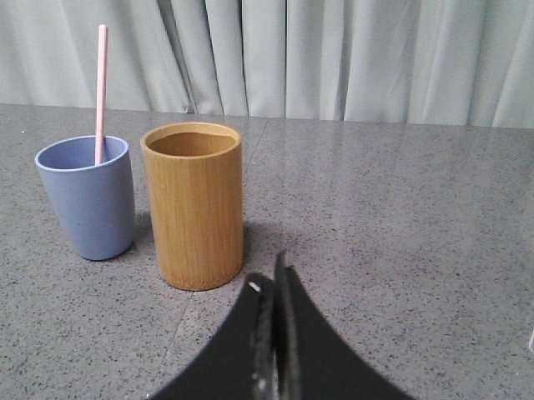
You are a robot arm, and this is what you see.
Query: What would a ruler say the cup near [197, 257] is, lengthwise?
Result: About 0.149 metres, I think.
